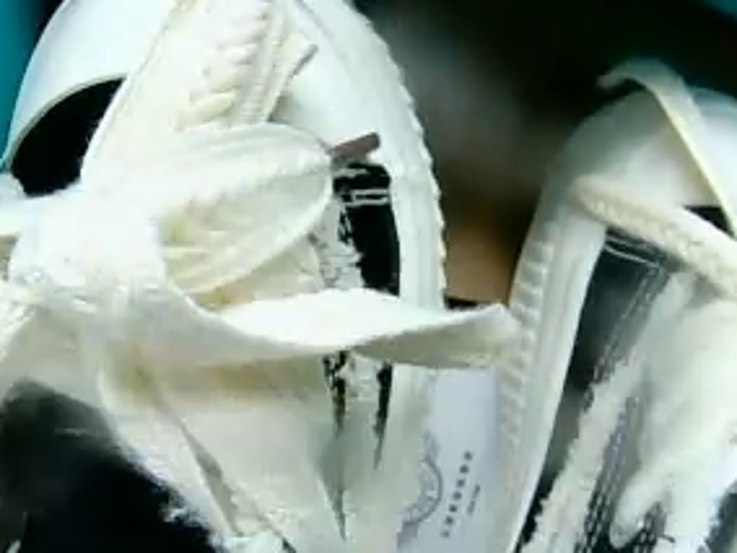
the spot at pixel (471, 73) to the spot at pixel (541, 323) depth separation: 2.2cm
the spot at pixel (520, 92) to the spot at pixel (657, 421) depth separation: 6.9cm
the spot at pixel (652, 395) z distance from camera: 10.0cm
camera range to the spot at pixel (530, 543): 11.2cm
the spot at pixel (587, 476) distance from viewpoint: 10.6cm
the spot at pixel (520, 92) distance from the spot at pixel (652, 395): 10.5cm
